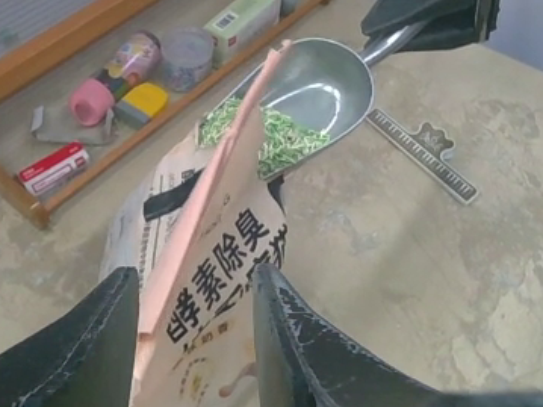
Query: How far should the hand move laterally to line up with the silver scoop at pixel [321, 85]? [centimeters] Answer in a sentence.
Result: The lateral move that lines the hand up with the silver scoop at pixel [321, 85] is 8.1 cm right.
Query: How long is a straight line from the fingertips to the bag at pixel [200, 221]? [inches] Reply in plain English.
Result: Straight-line range from the fingertips to the bag at pixel [200, 221]: 6.3 in.
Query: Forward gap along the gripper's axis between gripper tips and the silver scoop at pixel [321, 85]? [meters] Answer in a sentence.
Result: The approach depth from the fingertips to the silver scoop at pixel [321, 85] is about 0.266 m.
